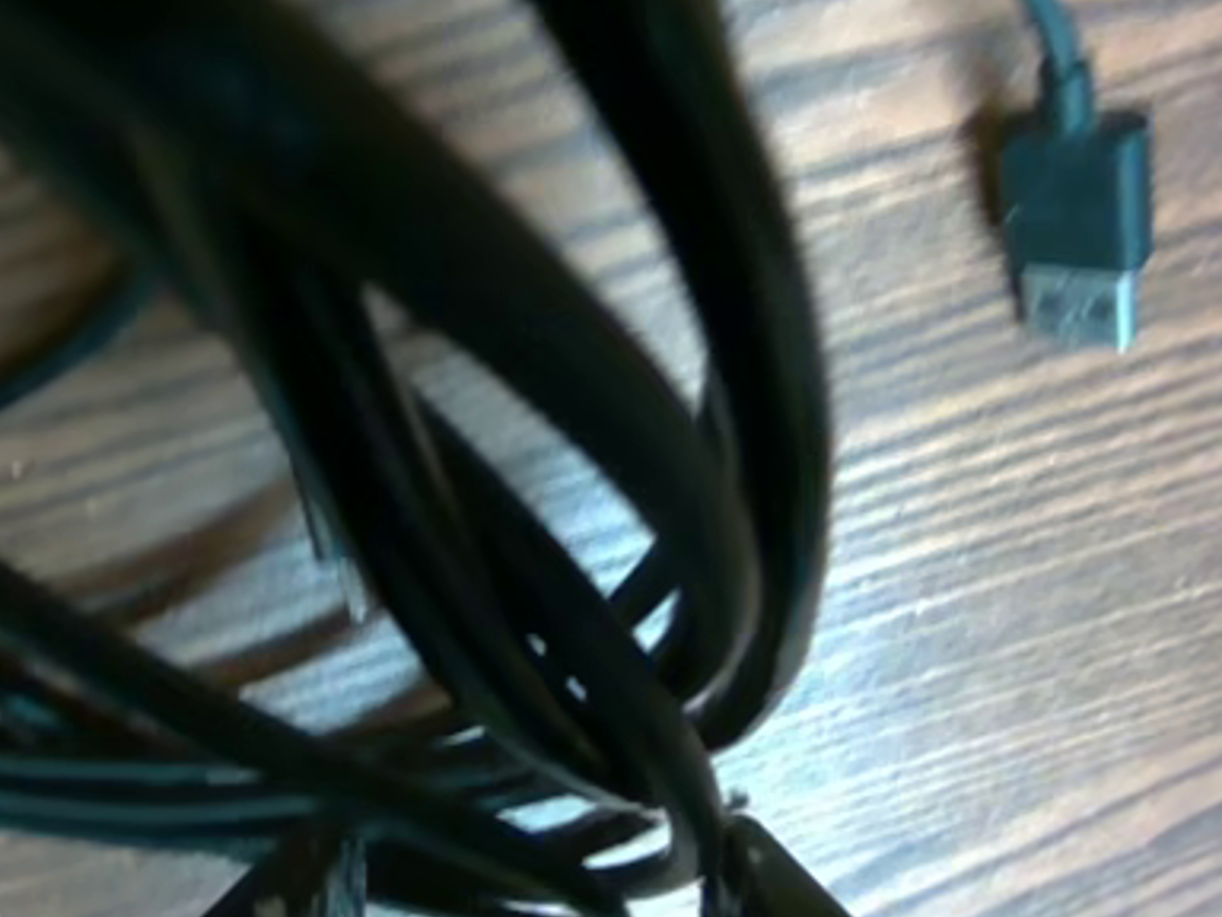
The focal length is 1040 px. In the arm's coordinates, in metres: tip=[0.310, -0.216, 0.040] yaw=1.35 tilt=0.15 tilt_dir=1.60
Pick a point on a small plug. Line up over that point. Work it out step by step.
Small plug: pixel (1077, 154)
Going straight down, the gripper lands at: (487, 601)
Offset right in the picture: about 0.067 m
Offset up in the picture: about 0.058 m
Picture right, in the arm's axes = (cos(yaw), sin(yaw)) = (cos(1.35), sin(1.35)) = (0.219, 0.976)
Picture up, in the arm's axes = (-sin(yaw), cos(yaw)) = (-0.976, 0.219)
Move = offset right * picture right + offset up * picture up = 0.067 * (0.219, 0.976) + 0.058 * (-0.976, 0.219) = (-0.042, 0.078) m
Goal = tip + move = (0.310, -0.216) + (-0.042, 0.078) = (0.268, -0.138) m
Distance to move = sqrt((-0.042)^2 + 0.078^2) = 0.089 m
Lined up before moving (within 0.02 m)? 0.089 >= 0.02, so no
